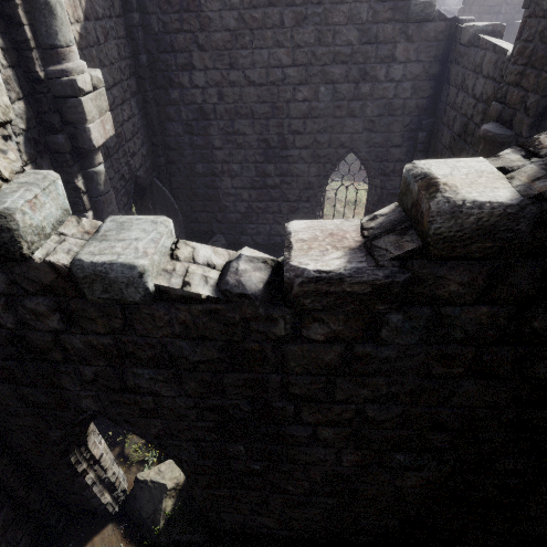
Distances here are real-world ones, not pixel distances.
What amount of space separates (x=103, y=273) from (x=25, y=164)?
4.42 meters

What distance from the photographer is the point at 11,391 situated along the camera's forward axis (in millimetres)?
4142

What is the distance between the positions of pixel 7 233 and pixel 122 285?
99 centimetres

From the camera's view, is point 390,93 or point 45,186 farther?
point 390,93

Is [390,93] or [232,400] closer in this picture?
[232,400]

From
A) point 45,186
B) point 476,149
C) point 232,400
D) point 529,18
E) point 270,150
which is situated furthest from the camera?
point 270,150

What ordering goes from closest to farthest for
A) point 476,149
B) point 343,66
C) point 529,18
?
point 529,18 → point 476,149 → point 343,66

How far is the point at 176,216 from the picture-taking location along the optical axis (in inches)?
434

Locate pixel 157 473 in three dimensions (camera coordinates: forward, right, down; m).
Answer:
(6.92, -2.29, 3.89)

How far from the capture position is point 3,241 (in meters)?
2.73

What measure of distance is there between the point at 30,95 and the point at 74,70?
888 millimetres

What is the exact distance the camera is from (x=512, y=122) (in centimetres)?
648

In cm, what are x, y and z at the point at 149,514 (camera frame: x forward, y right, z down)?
(665, -233, 449)

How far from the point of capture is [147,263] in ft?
9.44

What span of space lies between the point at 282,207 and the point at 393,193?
3823 mm

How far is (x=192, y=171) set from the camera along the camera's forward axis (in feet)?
39.4

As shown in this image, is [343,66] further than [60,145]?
Yes

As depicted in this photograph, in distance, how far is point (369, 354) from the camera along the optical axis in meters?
3.46

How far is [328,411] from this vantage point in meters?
4.06

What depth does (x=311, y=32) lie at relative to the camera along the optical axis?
31.1ft

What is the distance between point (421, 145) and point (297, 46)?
475 centimetres

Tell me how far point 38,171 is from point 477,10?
31018 millimetres

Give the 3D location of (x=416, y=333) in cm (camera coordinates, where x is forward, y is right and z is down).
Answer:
(327, 125, 52)
